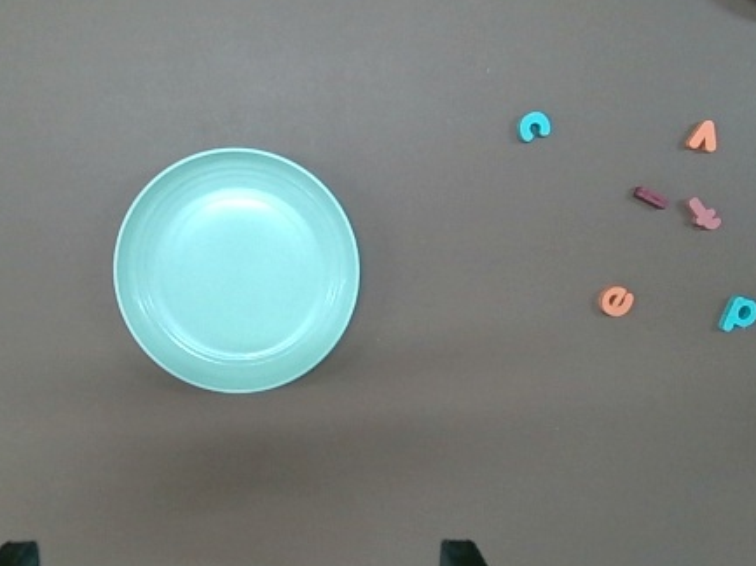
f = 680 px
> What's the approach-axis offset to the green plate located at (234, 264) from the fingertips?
Around 40.4 centimeters.
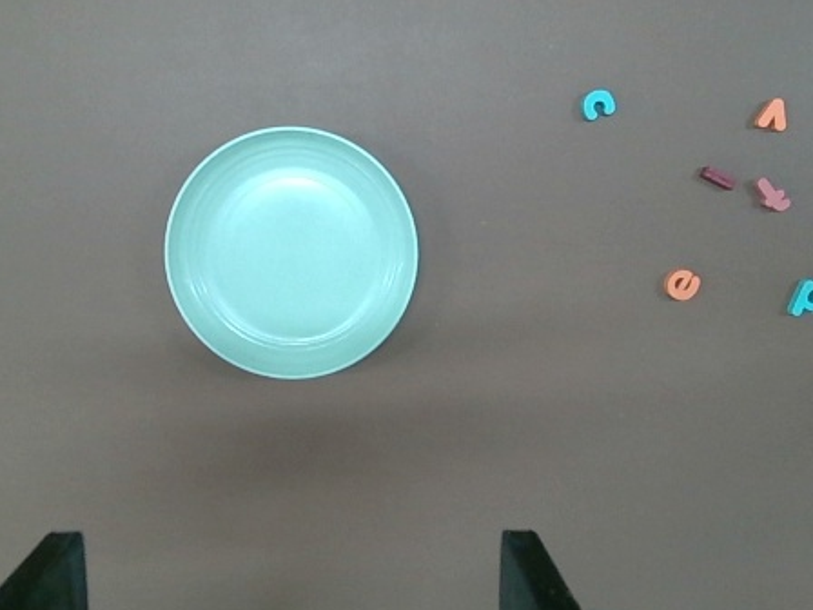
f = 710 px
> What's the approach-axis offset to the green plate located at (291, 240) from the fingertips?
Around 40.9 centimeters.
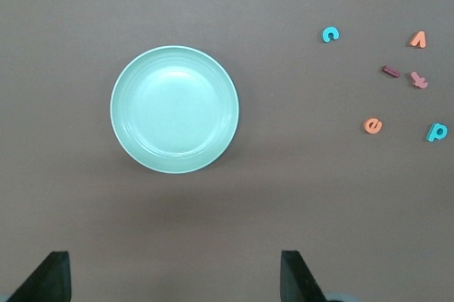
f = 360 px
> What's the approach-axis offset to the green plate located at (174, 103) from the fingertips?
Around 40.9 centimeters.
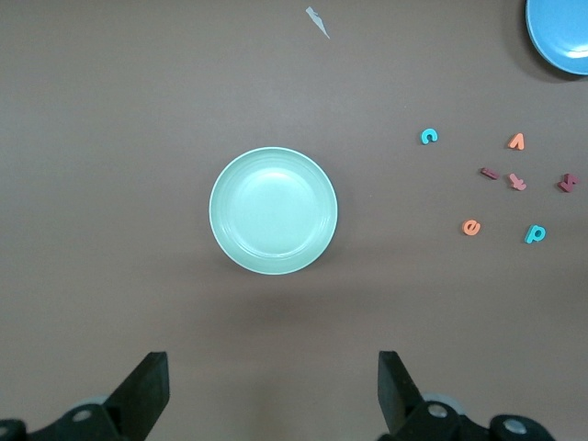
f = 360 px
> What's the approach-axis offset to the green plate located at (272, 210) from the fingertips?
Around 40.9 centimeters.
